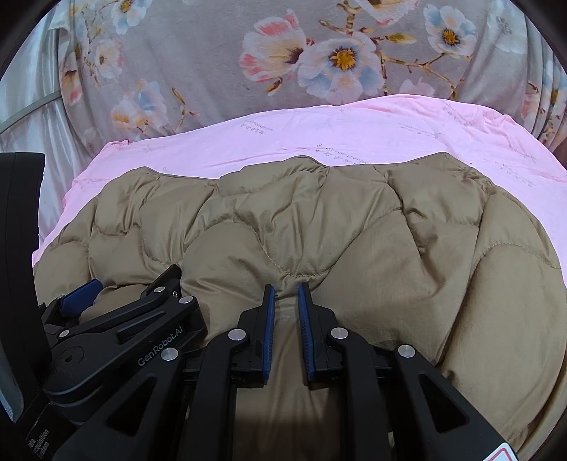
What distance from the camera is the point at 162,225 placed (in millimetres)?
155

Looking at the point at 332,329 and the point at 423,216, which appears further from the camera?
the point at 423,216

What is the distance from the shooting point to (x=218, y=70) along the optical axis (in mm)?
426

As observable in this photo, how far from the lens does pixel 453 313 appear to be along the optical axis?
7.1 cm

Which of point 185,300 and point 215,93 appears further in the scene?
point 215,93

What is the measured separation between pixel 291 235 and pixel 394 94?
0.571m

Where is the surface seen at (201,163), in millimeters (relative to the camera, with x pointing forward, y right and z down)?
(394, -165, -149)

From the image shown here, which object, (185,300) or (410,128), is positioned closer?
(185,300)

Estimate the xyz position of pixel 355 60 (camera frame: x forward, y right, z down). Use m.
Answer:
(0.383, 0.171, -0.434)

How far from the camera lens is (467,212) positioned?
0.099m

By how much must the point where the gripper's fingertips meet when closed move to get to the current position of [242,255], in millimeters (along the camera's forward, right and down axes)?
(-7, -25, -27)

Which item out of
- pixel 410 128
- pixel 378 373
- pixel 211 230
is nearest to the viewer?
pixel 378 373

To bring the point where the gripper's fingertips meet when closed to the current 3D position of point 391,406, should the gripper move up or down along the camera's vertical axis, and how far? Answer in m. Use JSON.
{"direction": "down", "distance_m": 0.020}

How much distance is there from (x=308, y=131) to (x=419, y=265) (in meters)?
0.362

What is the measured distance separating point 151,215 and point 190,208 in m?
0.040

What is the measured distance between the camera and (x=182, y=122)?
1.842 ft

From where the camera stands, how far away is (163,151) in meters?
0.481

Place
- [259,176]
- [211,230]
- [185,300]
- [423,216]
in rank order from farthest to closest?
1. [259,176]
2. [211,230]
3. [423,216]
4. [185,300]

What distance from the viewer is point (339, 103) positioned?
1.620 feet

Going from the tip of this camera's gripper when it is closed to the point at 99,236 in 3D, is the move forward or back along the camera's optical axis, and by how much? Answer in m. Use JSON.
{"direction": "forward", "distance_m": 0.032}

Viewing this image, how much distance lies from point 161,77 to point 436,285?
28.64 inches

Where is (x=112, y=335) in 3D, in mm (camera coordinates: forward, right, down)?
(60, -69, 38)

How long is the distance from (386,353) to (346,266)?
52 millimetres

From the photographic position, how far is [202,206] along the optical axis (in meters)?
0.165

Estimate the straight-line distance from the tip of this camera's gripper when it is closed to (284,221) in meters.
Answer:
0.048

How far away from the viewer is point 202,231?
15.1 cm

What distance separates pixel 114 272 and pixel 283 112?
0.485m
